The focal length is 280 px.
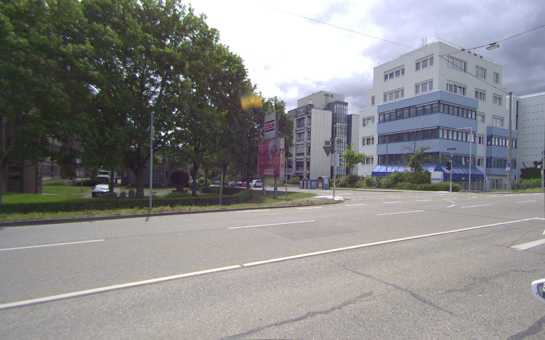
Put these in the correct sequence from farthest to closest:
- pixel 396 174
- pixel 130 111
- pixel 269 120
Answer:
pixel 396 174
pixel 269 120
pixel 130 111

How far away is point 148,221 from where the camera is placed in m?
8.56

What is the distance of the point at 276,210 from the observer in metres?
11.2

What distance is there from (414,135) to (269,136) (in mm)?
31099

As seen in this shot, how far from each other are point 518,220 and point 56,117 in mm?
20185

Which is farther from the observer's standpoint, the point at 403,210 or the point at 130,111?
the point at 130,111

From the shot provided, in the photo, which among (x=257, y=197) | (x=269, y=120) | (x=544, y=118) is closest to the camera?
(x=257, y=197)

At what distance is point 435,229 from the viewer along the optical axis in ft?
24.7

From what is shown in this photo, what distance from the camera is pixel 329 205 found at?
44.3ft

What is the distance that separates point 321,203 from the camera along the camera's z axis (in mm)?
14687

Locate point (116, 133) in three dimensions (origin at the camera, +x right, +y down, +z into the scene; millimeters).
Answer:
(-8536, -2012, 15068)

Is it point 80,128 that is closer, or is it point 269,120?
point 80,128

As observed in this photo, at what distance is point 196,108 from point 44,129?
25.3ft

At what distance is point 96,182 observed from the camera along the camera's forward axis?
150 feet

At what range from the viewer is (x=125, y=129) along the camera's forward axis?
15.7 meters

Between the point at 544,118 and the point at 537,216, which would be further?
the point at 544,118

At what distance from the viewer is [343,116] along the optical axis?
7245 centimetres

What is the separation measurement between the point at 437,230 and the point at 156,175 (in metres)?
47.6

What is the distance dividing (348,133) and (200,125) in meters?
62.0

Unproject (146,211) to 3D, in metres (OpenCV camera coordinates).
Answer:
(-4.58, 1.36, 9.96)

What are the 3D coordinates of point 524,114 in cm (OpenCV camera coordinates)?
(5584, -1237, 6234)

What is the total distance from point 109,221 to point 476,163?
192 feet

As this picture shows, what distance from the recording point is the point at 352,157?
44.5 metres
